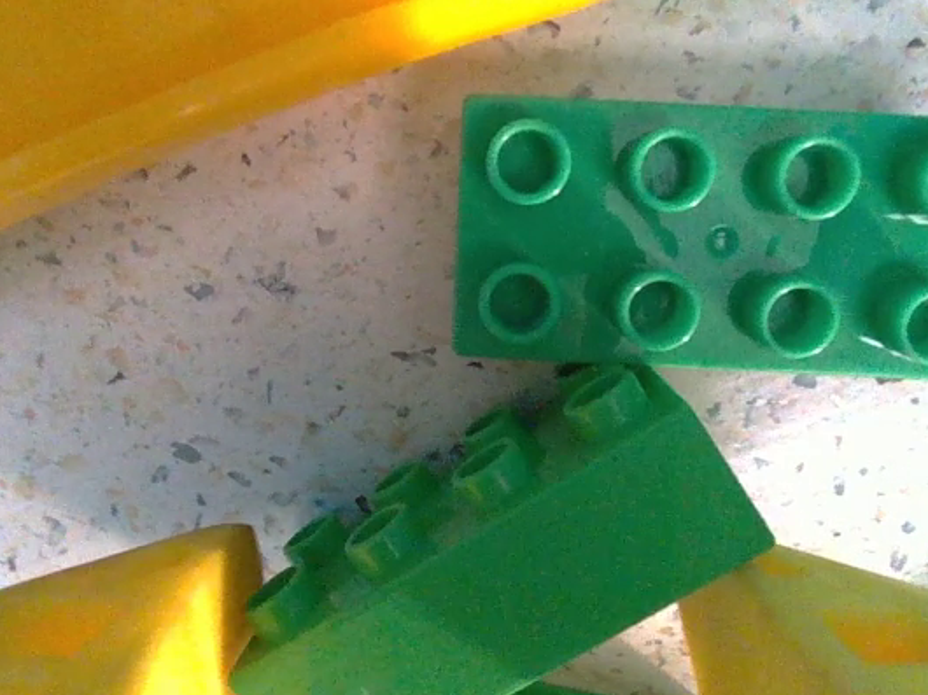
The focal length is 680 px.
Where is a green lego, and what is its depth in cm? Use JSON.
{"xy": [585, 517], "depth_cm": 7.6}
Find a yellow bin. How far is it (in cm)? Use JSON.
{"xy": [83, 34], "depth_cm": 6.0}
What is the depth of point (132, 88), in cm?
6.4
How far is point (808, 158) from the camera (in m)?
0.077
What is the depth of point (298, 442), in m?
0.108
